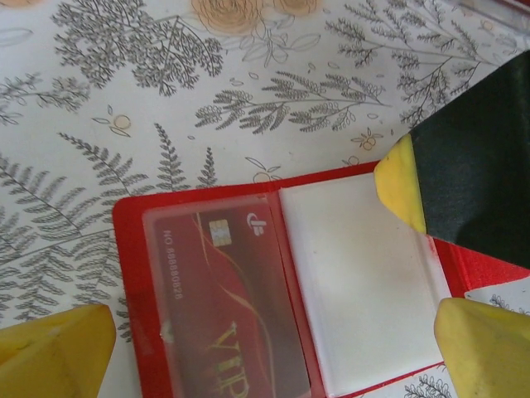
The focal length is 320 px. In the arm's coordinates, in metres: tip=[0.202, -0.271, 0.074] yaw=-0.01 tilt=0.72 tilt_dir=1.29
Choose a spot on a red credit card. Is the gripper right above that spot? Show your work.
Red credit card: at (211, 323)
Where the gripper would land: (247, 304)
Gap right in the image ≈ -0.015 m
Gap up in the image ≈ -0.007 m
Image right, in the arm's axes = (cos(yaw), sin(yaw)) = (cos(-0.01), sin(-0.01)) = (1.000, -0.010)
Image up, in the arm's axes = (-sin(yaw), cos(yaw)) = (0.010, 1.000)
Move = gap right × image right + gap up × image up = -0.015 × (1.000, -0.010) + (-0.007) × (0.010, 1.000) = (-0.015, -0.007) m
New position = tip + move = (0.202, -0.271) + (-0.015, -0.007) = (0.187, -0.278) m
Distance to move = √((-0.015)² + (-0.007)²) = 0.017 m
Lined up (within 0.02 m)? 0.017 < 0.02, so yes
